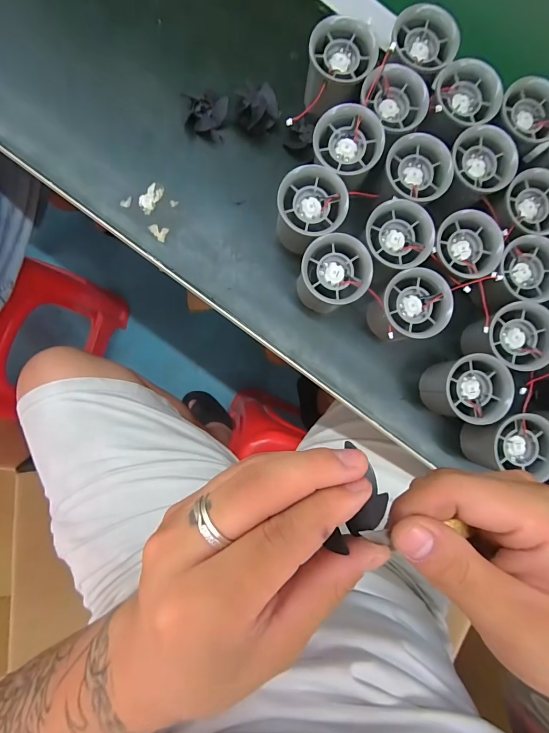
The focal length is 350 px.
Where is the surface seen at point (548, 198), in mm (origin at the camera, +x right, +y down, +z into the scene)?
(236, -145, 299)

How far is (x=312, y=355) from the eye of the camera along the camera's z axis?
1.062 feet

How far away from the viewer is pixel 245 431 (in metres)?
0.665

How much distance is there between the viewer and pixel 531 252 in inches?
11.79

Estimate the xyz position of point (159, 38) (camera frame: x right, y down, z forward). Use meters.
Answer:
(-0.109, -0.309, 0.327)

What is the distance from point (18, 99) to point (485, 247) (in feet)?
1.411

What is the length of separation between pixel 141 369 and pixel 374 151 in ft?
2.825

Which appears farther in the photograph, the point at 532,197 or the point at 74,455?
the point at 74,455

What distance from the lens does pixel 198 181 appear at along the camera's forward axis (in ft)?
1.061

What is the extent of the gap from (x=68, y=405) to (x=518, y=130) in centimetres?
55.5

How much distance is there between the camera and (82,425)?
0.435m

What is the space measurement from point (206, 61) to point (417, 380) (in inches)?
14.44

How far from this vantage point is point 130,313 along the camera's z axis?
1.034m

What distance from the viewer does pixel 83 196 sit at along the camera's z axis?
0.312 meters

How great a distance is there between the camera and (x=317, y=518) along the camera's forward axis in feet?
0.420

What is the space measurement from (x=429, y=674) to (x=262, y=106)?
487 mm

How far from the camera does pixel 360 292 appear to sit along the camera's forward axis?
0.911 feet

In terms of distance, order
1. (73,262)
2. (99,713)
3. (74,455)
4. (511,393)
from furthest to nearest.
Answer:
(73,262) → (74,455) → (511,393) → (99,713)

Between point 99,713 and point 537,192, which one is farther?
point 537,192

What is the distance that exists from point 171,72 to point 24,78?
0.130 meters

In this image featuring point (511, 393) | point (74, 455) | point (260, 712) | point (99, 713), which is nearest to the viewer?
point (99, 713)

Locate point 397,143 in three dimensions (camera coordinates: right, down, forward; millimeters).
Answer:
(100, -182, 282)

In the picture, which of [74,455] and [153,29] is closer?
[153,29]
